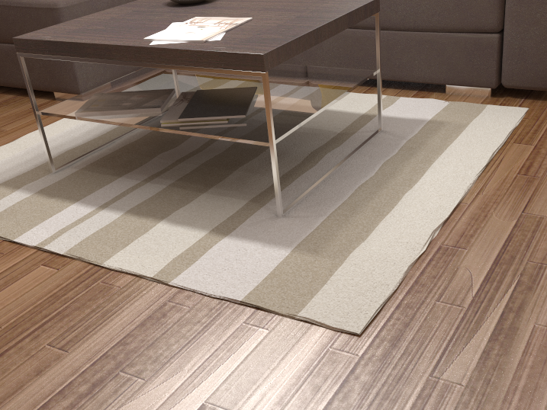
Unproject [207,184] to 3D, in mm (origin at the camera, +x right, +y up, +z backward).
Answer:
(-247, 76, -2583)

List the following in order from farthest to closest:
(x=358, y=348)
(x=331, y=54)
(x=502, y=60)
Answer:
(x=331, y=54) > (x=502, y=60) > (x=358, y=348)

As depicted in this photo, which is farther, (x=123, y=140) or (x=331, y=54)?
(x=331, y=54)

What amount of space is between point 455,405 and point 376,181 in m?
1.15

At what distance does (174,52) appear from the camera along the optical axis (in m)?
2.21

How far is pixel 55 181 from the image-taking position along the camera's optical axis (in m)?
2.75

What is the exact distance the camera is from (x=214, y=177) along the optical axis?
104 inches

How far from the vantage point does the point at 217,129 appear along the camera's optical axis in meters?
2.34

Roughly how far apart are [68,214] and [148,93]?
1.99 ft

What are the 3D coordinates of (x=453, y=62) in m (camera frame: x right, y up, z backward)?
(0.85, 0.67, -3.17)

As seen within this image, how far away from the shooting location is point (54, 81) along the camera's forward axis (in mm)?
3723

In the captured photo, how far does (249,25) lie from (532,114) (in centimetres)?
134

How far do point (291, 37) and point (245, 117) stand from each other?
0.36 m

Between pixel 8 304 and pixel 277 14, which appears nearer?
pixel 8 304

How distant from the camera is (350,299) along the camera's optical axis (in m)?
1.81

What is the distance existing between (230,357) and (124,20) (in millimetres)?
1588

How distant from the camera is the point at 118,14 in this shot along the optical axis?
2817 millimetres

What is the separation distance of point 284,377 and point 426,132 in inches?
62.2

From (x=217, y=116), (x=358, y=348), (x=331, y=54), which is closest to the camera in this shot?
(x=358, y=348)

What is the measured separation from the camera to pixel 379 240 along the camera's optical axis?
208 centimetres

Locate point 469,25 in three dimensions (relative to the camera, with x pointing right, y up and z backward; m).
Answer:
(0.89, 0.81, -3.05)

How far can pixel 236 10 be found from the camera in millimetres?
2680

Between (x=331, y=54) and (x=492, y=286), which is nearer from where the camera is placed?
(x=492, y=286)
